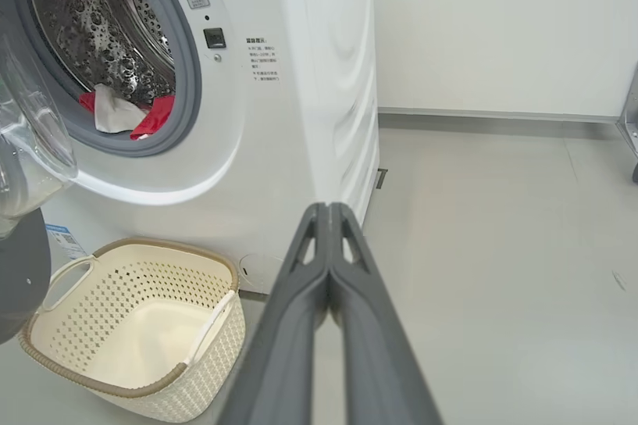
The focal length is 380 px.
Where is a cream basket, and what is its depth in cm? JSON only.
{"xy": [189, 383], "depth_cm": 50.3}
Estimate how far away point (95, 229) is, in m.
0.711
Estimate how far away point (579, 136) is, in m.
1.002
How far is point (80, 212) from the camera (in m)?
0.690
